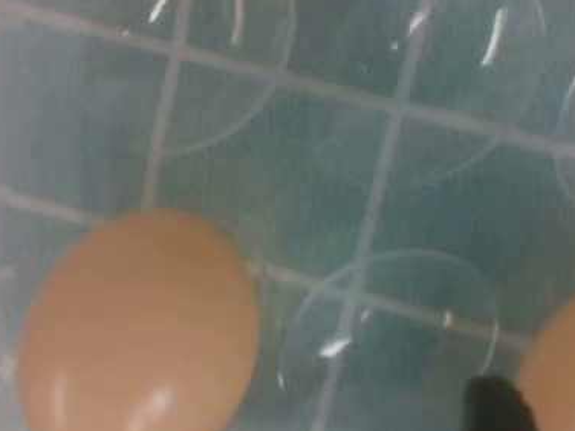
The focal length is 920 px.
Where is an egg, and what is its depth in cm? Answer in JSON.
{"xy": [142, 324], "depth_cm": 16.8}
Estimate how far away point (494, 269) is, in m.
0.19
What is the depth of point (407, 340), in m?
0.20
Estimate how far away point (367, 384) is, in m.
0.20
